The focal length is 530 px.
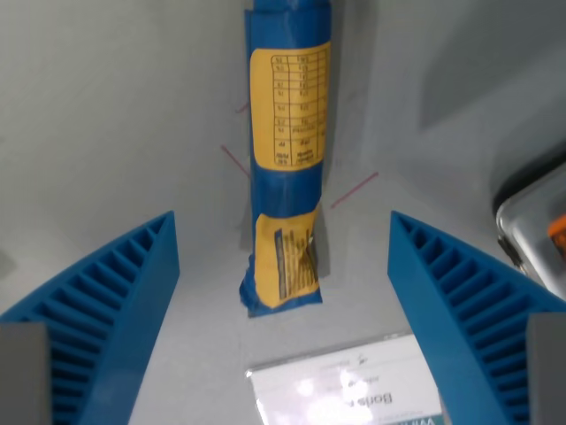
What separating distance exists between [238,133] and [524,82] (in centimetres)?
13.2

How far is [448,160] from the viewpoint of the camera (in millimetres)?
258

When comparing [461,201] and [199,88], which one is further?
[461,201]

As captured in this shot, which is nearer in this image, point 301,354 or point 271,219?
point 271,219

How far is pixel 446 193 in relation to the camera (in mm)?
265

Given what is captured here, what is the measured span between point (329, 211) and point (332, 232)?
1.2 centimetres

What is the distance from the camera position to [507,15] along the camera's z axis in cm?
23.1

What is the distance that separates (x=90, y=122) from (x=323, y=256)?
0.131 metres

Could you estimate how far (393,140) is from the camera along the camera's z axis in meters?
0.254

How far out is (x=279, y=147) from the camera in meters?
0.223

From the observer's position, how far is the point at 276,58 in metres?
0.211

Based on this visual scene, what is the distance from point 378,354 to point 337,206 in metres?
0.094

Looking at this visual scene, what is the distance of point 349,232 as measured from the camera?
0.273m

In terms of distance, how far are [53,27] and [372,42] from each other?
139 mm

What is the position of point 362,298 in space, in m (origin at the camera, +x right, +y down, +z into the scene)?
(0.041, 0.044, 0.289)

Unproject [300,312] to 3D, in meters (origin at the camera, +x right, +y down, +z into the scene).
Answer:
(0.008, 0.051, 0.293)

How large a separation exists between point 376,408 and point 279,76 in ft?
0.677

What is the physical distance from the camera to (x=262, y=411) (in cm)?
31.9

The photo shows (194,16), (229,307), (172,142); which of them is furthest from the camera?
(229,307)

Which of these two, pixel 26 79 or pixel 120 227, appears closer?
pixel 26 79

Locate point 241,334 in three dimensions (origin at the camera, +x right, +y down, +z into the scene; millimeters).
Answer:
(-25, 65, 299)

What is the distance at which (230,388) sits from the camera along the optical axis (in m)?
0.314

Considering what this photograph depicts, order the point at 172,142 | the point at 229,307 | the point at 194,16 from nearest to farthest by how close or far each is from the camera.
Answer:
the point at 194,16, the point at 172,142, the point at 229,307
